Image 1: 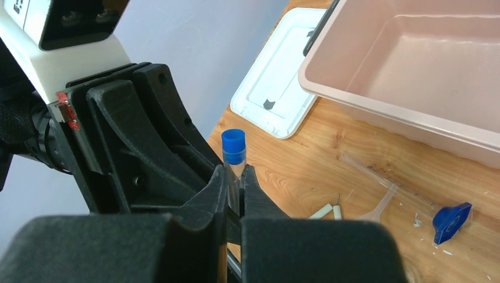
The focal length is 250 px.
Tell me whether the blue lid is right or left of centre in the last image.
right
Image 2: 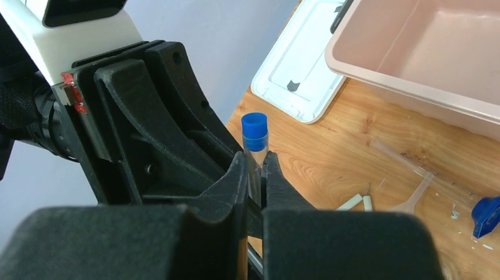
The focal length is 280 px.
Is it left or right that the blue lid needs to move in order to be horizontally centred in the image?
left
